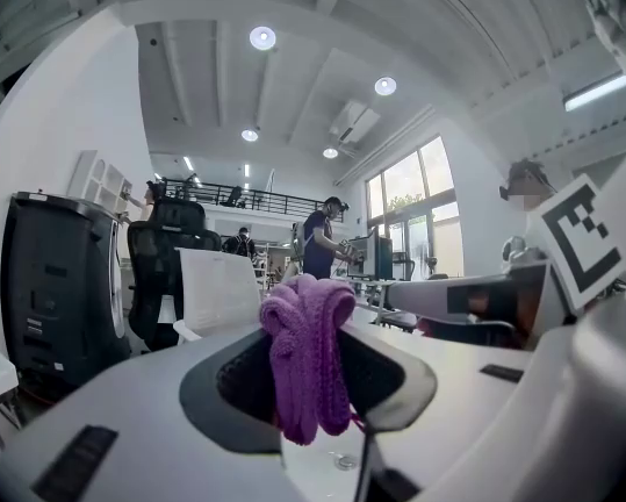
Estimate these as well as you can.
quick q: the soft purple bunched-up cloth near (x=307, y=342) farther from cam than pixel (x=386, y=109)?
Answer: No
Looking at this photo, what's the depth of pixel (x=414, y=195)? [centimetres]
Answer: 425.3cm
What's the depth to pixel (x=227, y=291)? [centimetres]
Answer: 83.6cm
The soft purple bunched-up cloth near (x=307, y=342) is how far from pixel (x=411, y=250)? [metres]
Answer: 5.048m
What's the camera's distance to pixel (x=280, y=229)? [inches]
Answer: 217.7in
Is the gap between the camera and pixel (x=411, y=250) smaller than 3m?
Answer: No
